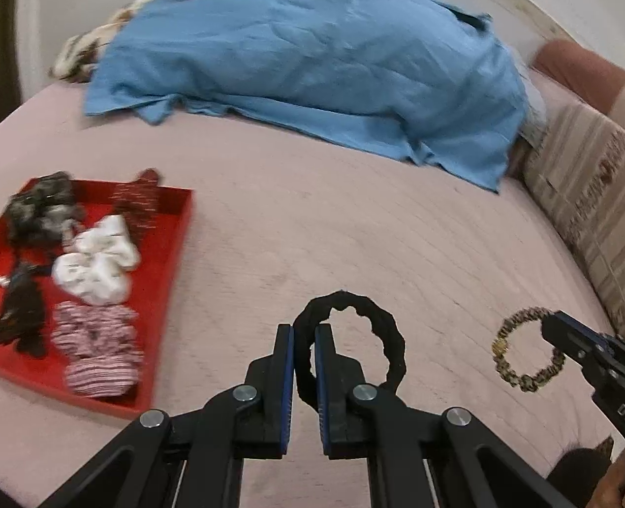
| camera range to point 425,73 (cm) | 50.8 |
| camera range to point 405,203 (cm) | 46.1 |
| camera range to point 201,201 (cm) | 34.9 |
| camera range to point 443,317 (cm) | 32.0 |
| camera range to point 159,328 (cm) | 20.6 |
| camera range to point 95,74 (cm) | 42.3 |
| point 72,143 camera distance (cm) | 36.6 |
